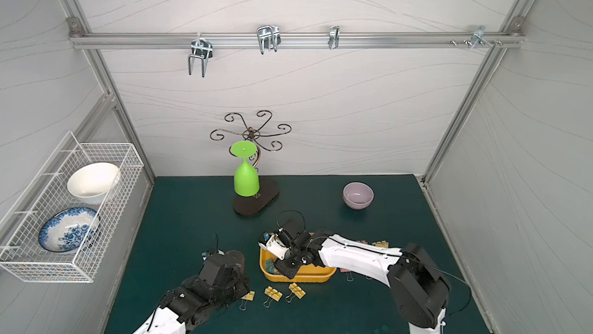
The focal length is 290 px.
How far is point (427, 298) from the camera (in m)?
0.513
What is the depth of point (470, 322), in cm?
86.3
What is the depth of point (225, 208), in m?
1.137
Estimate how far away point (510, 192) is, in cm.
84.9
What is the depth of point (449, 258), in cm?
101.9
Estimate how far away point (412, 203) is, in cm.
112.3
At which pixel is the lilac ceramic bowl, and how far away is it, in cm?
(357, 195), 114.6 cm
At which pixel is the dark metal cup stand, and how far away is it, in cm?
(235, 130), 93.9 cm
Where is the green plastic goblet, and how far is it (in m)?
(247, 180), 0.914 m
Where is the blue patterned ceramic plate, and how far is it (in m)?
(71, 226), 0.666 m
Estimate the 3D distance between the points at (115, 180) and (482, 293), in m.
1.156
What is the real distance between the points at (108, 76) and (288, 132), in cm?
58.8
